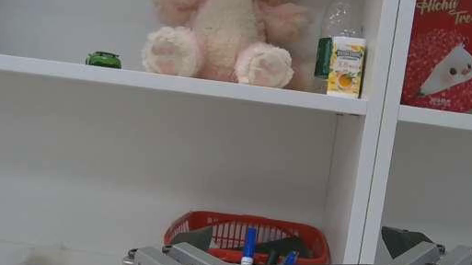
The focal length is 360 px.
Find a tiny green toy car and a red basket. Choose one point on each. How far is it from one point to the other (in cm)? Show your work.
Tiny green toy car: at (98, 58), depth ≈ 47.7 cm
Red basket: at (229, 227), depth ≈ 69.1 cm
Difference across the image ≈ 30.5 cm
Depth difference = 69.1 - 47.7 = 21.4 cm
Straight-line distance = √(difference across the image² + depth difference²) = √(30.5² + 21.4²) = 37.3 cm
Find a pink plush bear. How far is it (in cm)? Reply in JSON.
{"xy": [229, 25], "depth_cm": 53.0}
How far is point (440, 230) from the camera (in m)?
0.696
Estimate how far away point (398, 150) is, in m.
0.680
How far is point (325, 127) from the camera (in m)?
0.677
